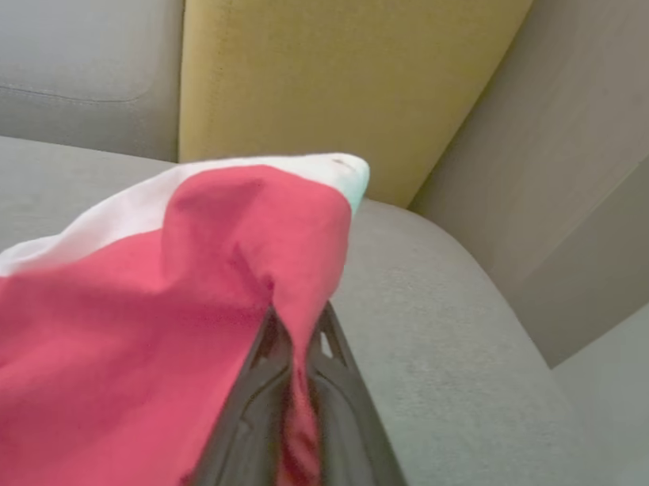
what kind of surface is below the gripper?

a grey upholstered seat

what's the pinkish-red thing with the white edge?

a piece of cloth

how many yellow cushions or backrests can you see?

one

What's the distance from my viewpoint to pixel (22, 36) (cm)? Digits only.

42.2

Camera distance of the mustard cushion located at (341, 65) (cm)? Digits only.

37.9

